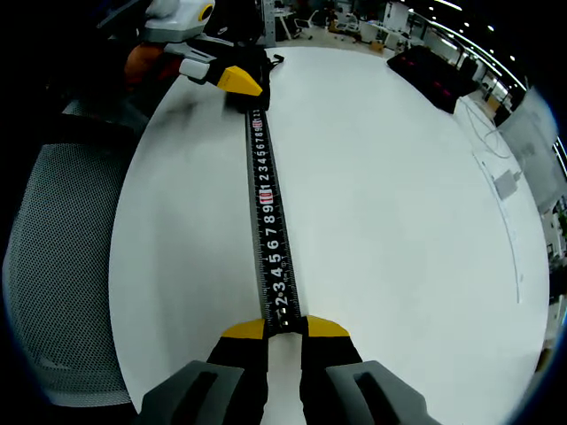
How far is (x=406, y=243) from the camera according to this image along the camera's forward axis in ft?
0.453

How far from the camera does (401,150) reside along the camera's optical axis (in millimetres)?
174

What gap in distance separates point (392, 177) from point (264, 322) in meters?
0.170

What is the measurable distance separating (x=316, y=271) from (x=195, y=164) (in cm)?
16.1

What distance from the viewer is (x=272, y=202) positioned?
0.136m

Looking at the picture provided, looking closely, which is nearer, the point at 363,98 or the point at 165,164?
the point at 165,164

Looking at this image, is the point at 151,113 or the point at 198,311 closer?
the point at 198,311

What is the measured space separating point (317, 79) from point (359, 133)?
0.465 feet

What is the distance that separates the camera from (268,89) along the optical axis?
0.628ft

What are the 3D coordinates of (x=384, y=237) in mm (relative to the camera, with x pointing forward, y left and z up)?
(141, -83, -10)

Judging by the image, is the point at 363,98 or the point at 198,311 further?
the point at 363,98

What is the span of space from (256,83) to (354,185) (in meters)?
0.152

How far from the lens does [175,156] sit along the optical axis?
0.610ft

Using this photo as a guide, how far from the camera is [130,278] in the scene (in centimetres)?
13.3

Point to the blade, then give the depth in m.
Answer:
(270,222), 0.128 m

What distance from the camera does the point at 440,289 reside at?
0.397ft

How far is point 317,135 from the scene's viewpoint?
0.595 ft

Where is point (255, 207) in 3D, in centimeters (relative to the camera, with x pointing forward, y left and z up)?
(13.5, 2.2, 1.3)
